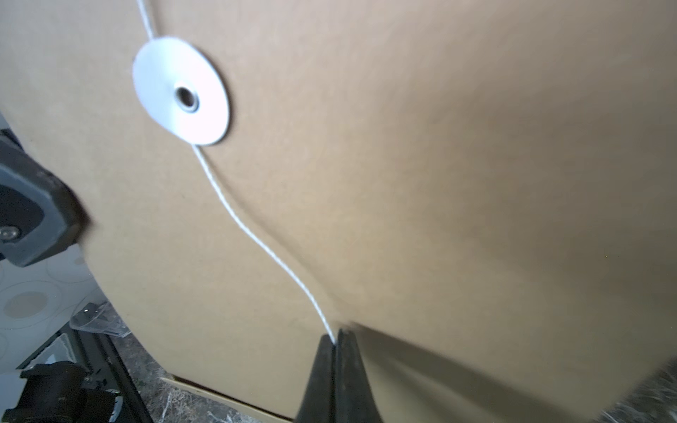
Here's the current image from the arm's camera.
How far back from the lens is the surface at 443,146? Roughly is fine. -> 2 inches
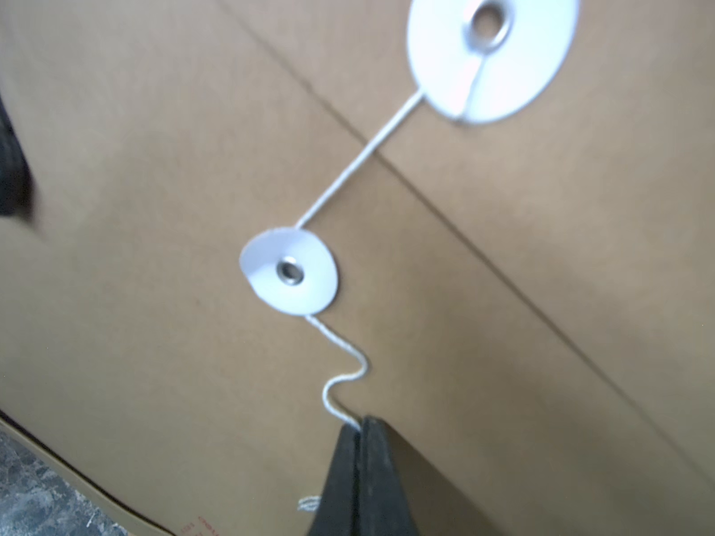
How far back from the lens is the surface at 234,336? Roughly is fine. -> 4 inches
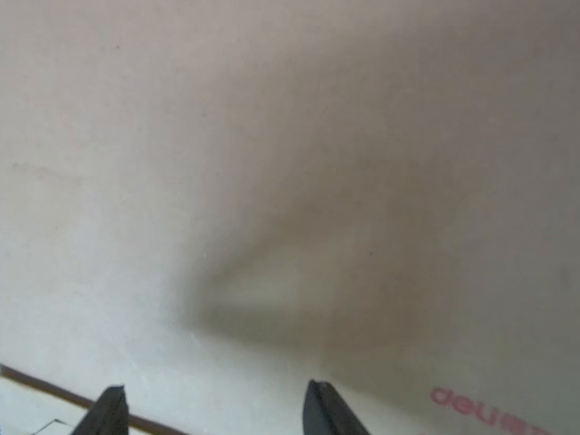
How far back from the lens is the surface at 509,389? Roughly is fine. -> 4 inches
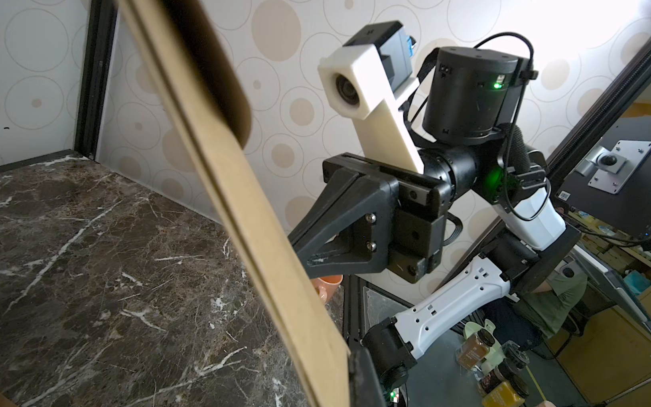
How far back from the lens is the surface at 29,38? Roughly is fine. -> 20 inches
